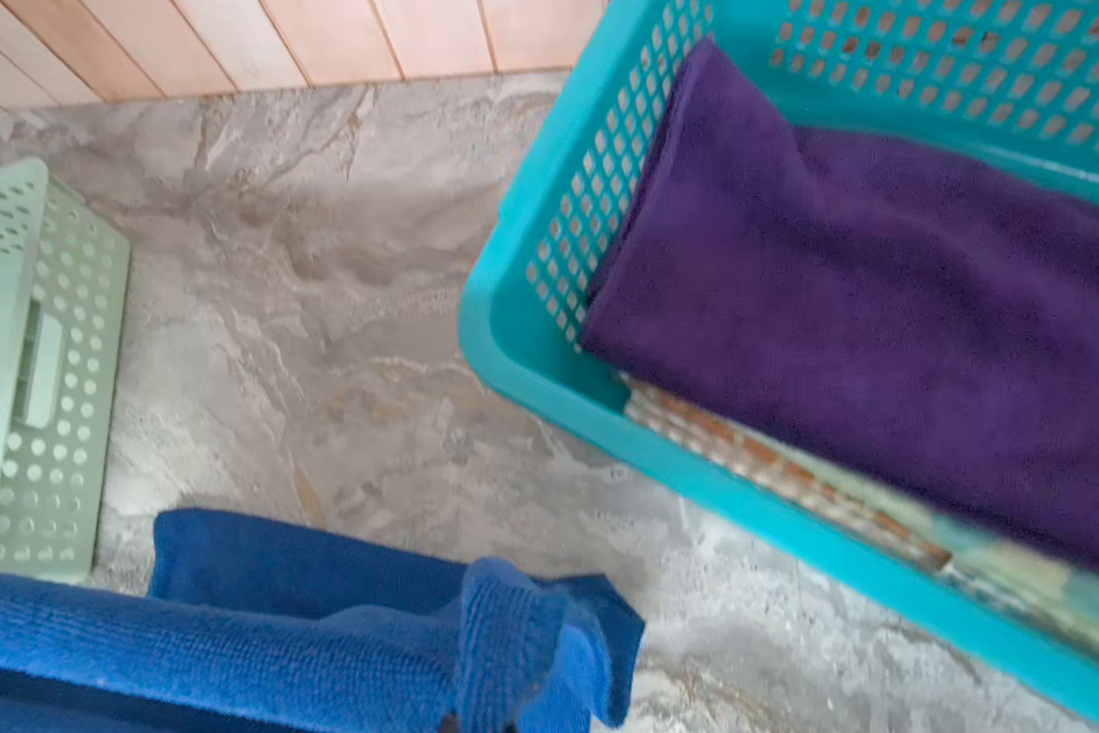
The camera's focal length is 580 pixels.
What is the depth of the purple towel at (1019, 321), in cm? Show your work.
Actual span ≈ 13.0 cm
Opposite edges: (944, 509), (1070, 198)
Apparent span = sqrt((1070 - 944)^2 + (509 - 198)^2) = 336 px
Depth = focal length * actual span / apparent span = 580 * 13.0 / 336 = 22.4 cm
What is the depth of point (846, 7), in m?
0.277
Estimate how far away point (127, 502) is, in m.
0.386
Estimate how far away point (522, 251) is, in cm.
23.8
